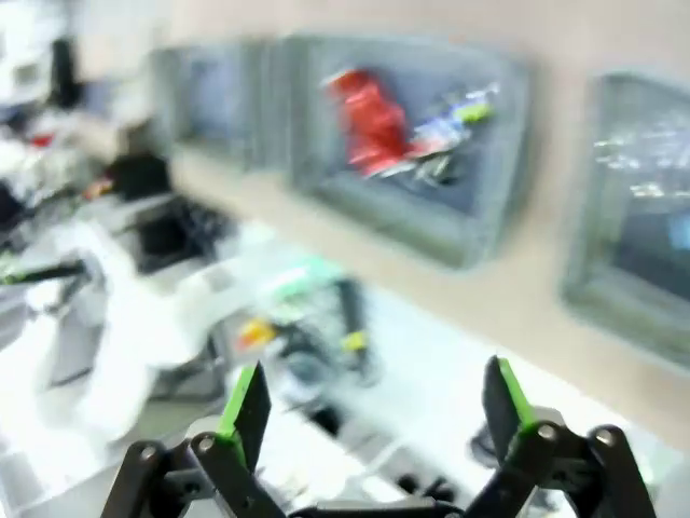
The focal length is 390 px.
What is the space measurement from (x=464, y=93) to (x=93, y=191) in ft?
6.08

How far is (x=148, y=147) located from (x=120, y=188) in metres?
0.23

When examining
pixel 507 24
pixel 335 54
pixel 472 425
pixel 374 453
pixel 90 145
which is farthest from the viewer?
pixel 90 145

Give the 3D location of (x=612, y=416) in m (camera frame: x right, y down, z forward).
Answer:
(0.434, 0.236, 0.500)

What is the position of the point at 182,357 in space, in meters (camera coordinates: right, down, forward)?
(-0.293, 0.162, 0.673)

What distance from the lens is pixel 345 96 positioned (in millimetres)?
425

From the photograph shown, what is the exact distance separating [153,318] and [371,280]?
0.41 meters

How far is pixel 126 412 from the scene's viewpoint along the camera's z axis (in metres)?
0.72

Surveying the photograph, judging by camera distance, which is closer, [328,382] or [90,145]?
[328,382]

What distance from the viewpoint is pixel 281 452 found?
112.7cm

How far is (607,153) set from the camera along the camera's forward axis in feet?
0.96

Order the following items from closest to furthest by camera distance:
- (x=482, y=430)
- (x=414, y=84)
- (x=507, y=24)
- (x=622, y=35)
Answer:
(x=622, y=35) → (x=507, y=24) → (x=414, y=84) → (x=482, y=430)

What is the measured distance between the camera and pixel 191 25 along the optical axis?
2.095 ft

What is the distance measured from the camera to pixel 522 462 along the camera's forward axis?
0.09 m

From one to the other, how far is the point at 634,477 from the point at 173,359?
72.0 centimetres

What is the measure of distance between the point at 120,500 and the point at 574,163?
1.341 feet

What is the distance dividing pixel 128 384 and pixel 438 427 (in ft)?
2.17

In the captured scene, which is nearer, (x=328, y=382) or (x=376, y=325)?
(x=376, y=325)

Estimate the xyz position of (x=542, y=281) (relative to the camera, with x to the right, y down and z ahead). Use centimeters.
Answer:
(21.9, 1.3, 39.6)

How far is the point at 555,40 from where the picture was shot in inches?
11.42

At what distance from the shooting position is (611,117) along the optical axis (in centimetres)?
27.4

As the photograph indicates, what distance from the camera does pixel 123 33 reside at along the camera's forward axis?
1.25 meters

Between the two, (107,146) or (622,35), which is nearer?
(622,35)
